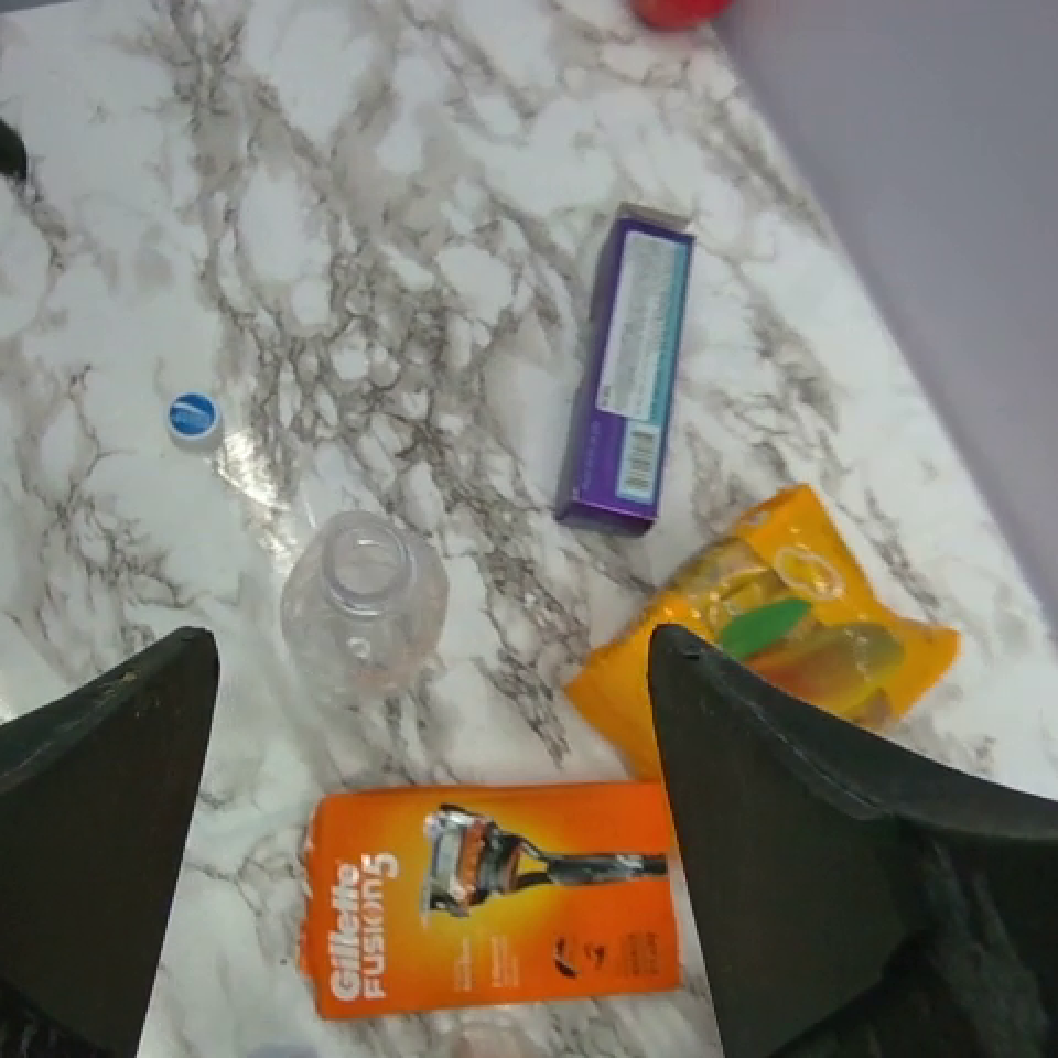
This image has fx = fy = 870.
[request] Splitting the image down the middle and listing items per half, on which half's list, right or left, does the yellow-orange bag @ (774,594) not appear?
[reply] left
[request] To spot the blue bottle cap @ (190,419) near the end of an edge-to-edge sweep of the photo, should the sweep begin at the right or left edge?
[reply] right
